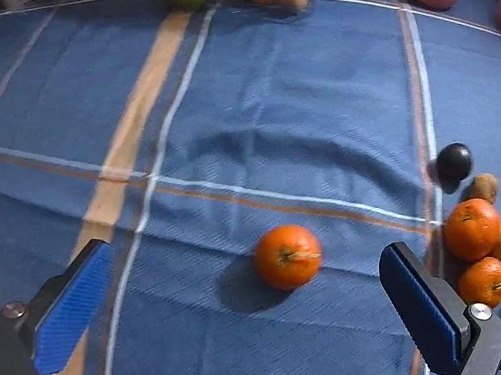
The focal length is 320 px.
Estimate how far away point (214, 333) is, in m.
0.167
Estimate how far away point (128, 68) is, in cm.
27.4
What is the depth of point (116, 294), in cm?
18.1
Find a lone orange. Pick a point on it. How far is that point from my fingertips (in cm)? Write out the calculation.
Where the fingertips would meet: at (243, 230), depth: about 13.1 cm
Lone orange: at (287, 255), depth: about 16.1 cm
Ahead = object depth - fingertip depth = 16.1 - 13.1 = 3.0 cm
Right of the fingertips: about 2.3 cm
Down from the fingertips: about 2.2 cm
Straight-line distance = sqrt(ahead^2 + right^2 + down^2) = sqrt(3.0^2 + 2.3^2 + 2.2^2) = 4.4 cm
